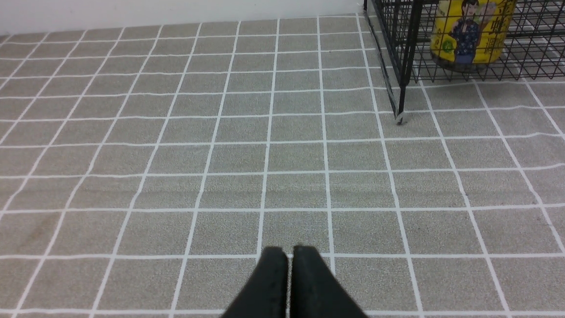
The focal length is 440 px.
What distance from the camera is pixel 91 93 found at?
443 mm

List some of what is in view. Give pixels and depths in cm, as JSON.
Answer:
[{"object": "short bottle", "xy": [470, 31], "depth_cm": 39.8}]

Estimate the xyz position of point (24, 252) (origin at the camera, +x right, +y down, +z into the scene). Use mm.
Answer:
(-172, 62, 293)

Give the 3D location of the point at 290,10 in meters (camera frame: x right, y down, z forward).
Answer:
(0.010, -0.184, 0.554)

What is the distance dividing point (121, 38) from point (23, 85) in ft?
0.414

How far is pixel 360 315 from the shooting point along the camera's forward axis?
8.1 centimetres

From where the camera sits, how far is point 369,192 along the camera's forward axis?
1.059 feet

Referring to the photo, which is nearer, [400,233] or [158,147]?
[400,233]

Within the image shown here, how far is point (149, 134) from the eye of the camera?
388 mm

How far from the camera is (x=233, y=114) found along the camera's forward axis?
407 millimetres

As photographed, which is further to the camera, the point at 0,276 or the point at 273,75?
the point at 273,75

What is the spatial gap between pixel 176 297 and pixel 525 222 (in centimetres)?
23.1

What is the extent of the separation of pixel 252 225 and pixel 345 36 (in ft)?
0.978

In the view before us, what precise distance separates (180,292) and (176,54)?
0.312 meters

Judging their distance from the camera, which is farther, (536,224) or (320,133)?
(320,133)

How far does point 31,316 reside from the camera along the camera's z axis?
257mm

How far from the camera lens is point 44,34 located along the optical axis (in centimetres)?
55.1

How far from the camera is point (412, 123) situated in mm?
385
